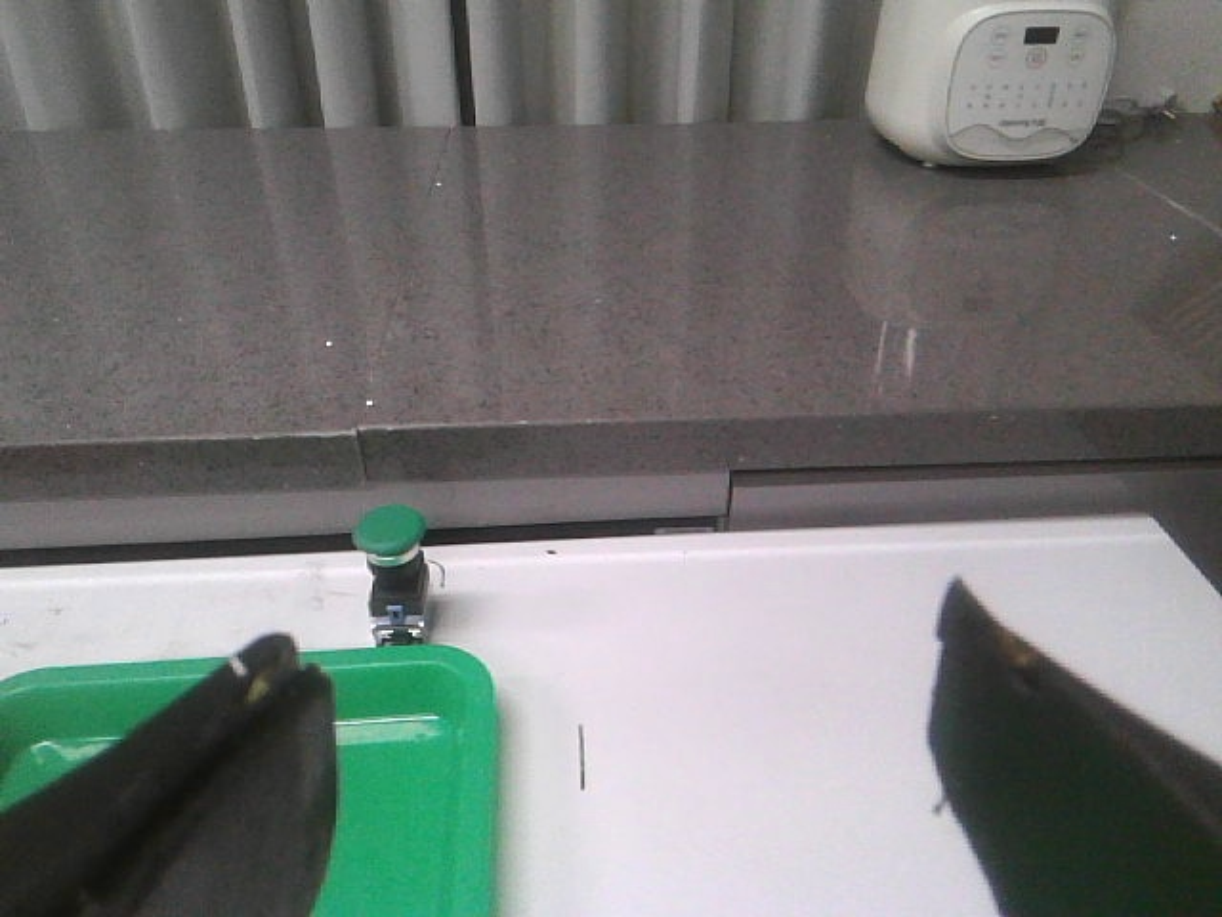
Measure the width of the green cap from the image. 1.5 inches
